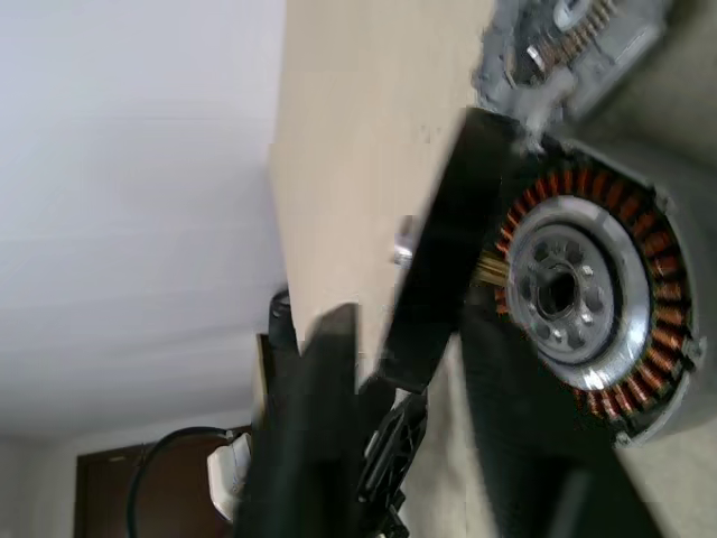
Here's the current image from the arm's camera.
<question>Which object lies further away from the lens, pixel (x=478, y=415) or pixel (x=603, y=108)?</question>
<answer>pixel (x=603, y=108)</answer>
<question>I wonder if pixel (x=655, y=64) is further away from the camera than pixel (x=492, y=28).</question>
<answer>nope</answer>
<question>How do pixel (x=692, y=327) and pixel (x=680, y=447) compare, which is closer to the camera?</question>
<answer>pixel (x=692, y=327)</answer>
